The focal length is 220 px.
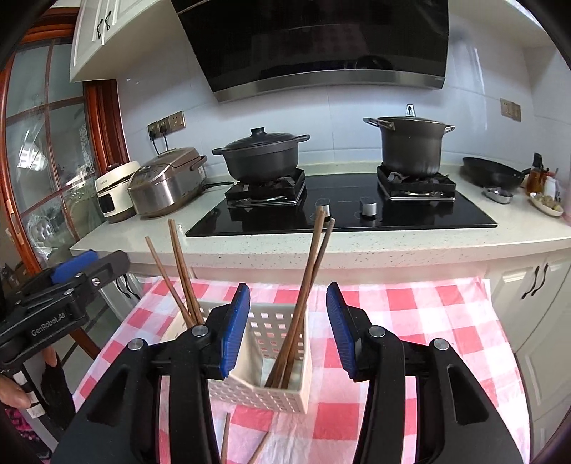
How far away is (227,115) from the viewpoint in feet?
2.787

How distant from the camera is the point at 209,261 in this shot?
453 mm

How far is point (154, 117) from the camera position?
890 millimetres

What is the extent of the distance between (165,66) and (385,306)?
1.322 meters

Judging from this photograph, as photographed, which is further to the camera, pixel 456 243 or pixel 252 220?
pixel 252 220

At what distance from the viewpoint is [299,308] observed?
0.654 ft

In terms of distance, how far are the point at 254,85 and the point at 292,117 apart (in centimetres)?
21.3

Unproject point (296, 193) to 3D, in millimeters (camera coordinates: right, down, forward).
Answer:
(25, -114, 594)

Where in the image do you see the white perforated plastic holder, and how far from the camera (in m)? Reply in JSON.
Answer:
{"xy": [264, 393], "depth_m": 0.180}

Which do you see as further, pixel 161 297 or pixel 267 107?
pixel 267 107

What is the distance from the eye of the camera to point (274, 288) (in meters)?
0.461

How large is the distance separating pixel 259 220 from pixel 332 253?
0.223 meters

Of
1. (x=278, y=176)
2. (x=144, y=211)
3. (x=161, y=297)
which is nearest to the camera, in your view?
(x=161, y=297)

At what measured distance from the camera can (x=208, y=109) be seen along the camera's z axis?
843mm

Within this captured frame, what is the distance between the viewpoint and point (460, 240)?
341 millimetres

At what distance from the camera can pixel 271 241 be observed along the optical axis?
0.449m

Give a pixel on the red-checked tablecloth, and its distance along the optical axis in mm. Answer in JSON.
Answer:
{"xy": [410, 321], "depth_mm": 321}

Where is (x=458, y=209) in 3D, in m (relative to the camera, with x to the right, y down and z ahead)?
(0.450, -0.070, 0.446)

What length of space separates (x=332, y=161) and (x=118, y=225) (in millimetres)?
981
